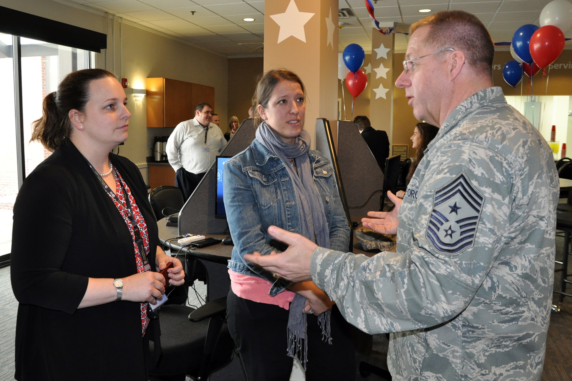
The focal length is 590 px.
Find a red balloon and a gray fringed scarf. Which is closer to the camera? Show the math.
Red balloon: pixel (546, 45), depth ≈ 438.8 cm
Gray fringed scarf: pixel (307, 223), depth ≈ 189.3 cm
Comparison: 189.3 < 438.8
Closer: gray fringed scarf
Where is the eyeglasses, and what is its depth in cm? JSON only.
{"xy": [413, 63], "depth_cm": 143.6}
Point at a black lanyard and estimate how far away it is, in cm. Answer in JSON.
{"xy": [129, 215], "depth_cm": 178.2}
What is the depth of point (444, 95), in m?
1.411
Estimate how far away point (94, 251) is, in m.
1.648
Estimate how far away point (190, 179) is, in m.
5.235
